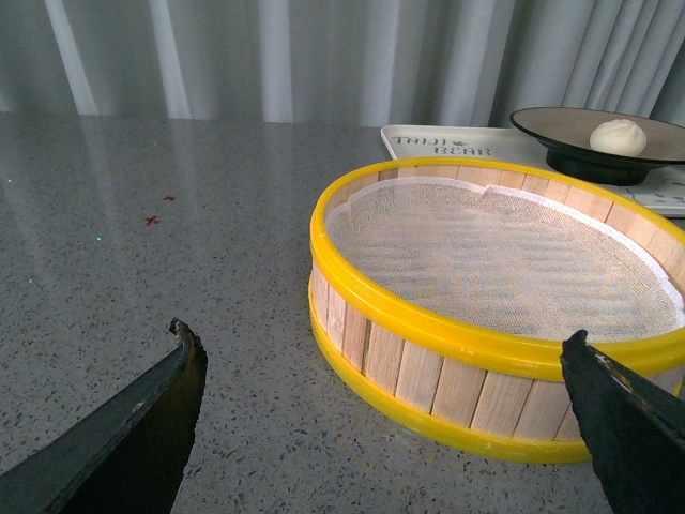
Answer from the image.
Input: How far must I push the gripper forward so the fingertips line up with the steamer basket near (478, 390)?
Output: 2 in
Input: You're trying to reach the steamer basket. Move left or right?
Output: Right
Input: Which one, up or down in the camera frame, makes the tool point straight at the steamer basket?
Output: Down
